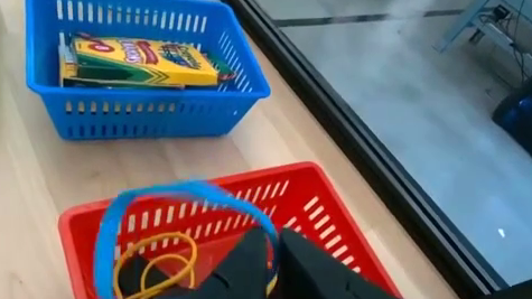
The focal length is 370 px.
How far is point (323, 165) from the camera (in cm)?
32.0
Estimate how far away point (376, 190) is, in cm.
31.9
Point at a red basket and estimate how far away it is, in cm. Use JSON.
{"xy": [289, 189], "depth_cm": 23.8}
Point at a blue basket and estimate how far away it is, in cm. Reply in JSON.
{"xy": [70, 8], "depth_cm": 27.2}
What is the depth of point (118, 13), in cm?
28.5
